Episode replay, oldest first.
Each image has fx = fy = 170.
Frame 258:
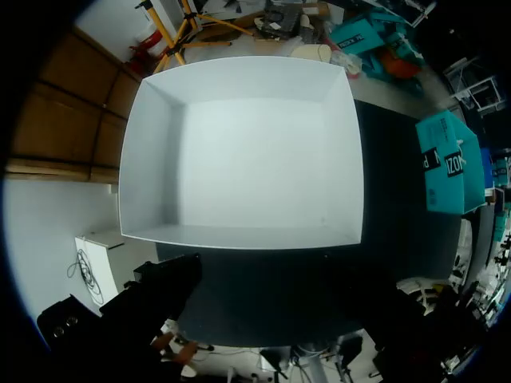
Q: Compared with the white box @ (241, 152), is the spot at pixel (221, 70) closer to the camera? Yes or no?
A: Yes.
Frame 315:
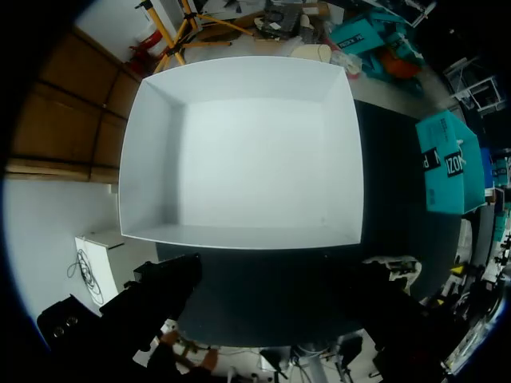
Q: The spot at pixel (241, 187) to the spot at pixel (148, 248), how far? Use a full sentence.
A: Measured point to point, the spot at pixel (241, 187) and the spot at pixel (148, 248) are 0.827 meters apart.
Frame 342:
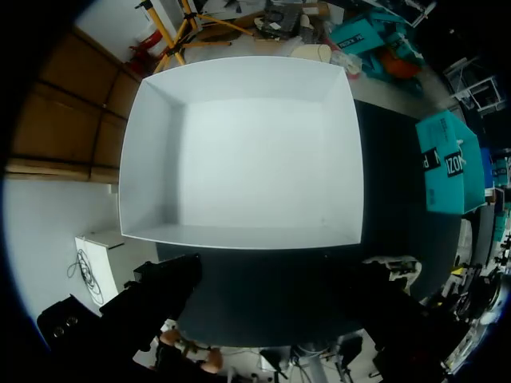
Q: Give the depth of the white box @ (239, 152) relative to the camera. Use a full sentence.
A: The camera sees the white box @ (239, 152) at a depth of 0.344 meters.
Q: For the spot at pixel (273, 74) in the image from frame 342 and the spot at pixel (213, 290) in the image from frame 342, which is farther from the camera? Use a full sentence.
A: Looking at the spot at pixel (273, 74) in the image from frame 342 and the spot at pixel (213, 290) in the image from frame 342, the one further back is the spot at pixel (213, 290) in the image from frame 342.
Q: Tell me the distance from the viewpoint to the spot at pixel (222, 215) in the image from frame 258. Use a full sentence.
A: The spot at pixel (222, 215) in the image from frame 258 appears at a camera distance of 0.346 meters.
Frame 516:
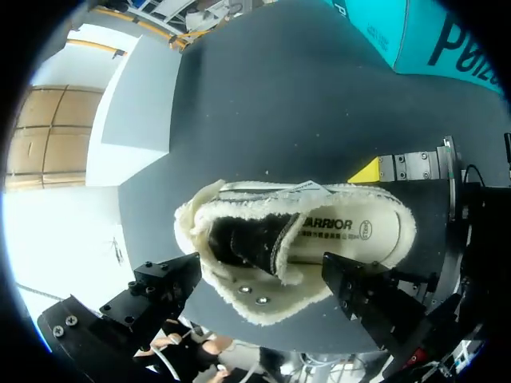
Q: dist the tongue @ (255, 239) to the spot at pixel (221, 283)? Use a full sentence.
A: Between the tongue @ (255, 239) and the spot at pixel (221, 283), the distance is 0.046 meters.
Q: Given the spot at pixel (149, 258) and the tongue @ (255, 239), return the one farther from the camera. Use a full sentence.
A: Comparing the tongue @ (255, 239) and the spot at pixel (149, 258), the more distant object is the spot at pixel (149, 258).
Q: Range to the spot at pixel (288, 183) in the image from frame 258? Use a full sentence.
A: The photo places the spot at pixel (288, 183) in the image from frame 258 at a depth of 0.344 meters.
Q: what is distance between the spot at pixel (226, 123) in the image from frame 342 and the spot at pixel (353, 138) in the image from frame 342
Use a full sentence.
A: The distance separating the spot at pixel (226, 123) in the image from frame 342 and the spot at pixel (353, 138) in the image from frame 342 is roughly 0.260 meters.
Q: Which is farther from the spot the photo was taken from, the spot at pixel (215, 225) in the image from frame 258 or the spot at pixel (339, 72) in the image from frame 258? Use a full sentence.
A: Comparing how far the spot at pixel (215, 225) in the image from frame 258 and the spot at pixel (339, 72) in the image from frame 258 are from the camera, the farther is the spot at pixel (215, 225) in the image from frame 258.
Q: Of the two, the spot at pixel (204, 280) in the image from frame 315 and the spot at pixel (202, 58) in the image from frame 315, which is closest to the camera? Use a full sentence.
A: Between the spot at pixel (204, 280) in the image from frame 315 and the spot at pixel (202, 58) in the image from frame 315, the one closer to the camera is the spot at pixel (204, 280) in the image from frame 315.
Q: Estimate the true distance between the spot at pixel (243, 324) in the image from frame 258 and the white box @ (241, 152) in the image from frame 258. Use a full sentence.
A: The distance separating the spot at pixel (243, 324) in the image from frame 258 and the white box @ (241, 152) in the image from frame 258 is roughly 0.424 meters.
